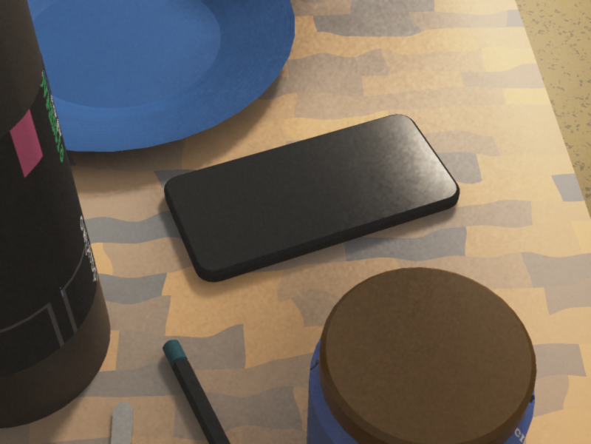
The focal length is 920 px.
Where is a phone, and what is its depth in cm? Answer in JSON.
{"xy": [307, 196], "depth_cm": 46.8}
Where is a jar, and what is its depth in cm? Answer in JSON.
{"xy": [421, 365], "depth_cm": 30.5}
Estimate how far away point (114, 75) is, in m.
0.532
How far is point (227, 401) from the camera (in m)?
0.402
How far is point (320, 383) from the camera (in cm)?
31.3
